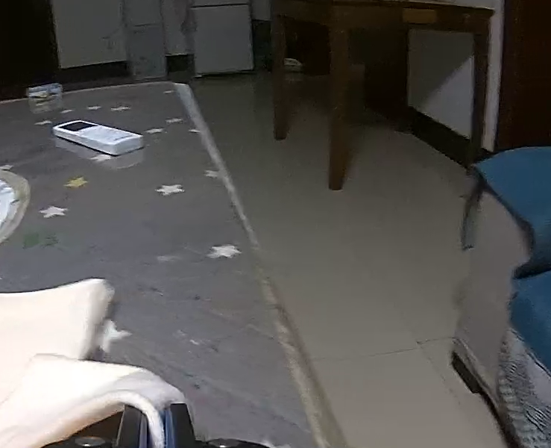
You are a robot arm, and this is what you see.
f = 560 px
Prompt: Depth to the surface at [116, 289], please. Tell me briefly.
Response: It's roughly 0.368 meters from the lens.

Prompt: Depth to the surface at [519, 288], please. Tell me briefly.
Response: It's roughly 0.969 meters from the lens.

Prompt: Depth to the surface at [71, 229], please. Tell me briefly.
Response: It's roughly 0.451 meters from the lens.

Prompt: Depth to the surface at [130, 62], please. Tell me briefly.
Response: It's roughly 4.609 meters from the lens.

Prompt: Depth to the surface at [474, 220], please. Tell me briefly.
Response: It's roughly 1.180 meters from the lens.

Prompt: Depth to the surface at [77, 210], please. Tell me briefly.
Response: It's roughly 0.491 meters from the lens.

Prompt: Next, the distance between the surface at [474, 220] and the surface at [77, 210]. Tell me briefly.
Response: They're about 0.932 meters apart.

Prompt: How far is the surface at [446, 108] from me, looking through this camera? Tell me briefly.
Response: Close to 2.691 meters.

